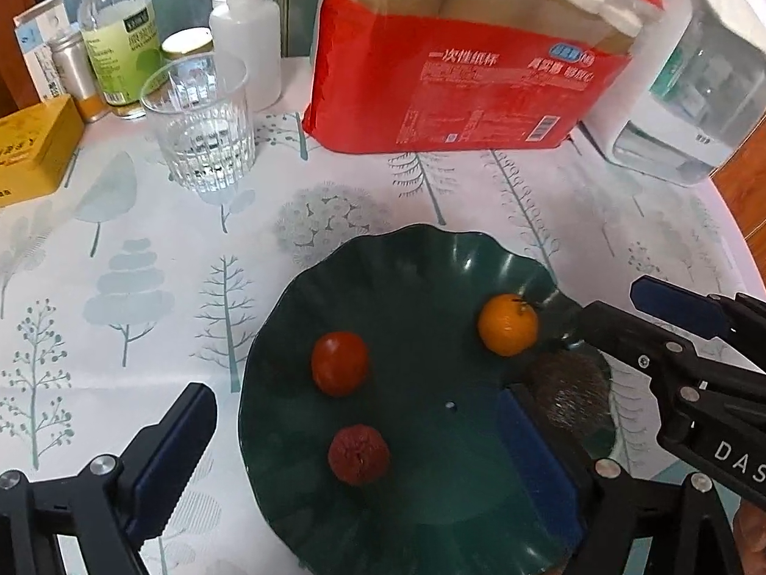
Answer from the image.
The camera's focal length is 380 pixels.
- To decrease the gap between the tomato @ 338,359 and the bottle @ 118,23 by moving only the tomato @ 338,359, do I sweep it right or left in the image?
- Left
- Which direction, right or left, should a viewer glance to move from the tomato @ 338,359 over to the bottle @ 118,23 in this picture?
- Left
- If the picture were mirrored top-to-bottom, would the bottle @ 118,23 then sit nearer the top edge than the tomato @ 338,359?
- No
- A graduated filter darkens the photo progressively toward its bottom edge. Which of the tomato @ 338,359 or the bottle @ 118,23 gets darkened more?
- The tomato
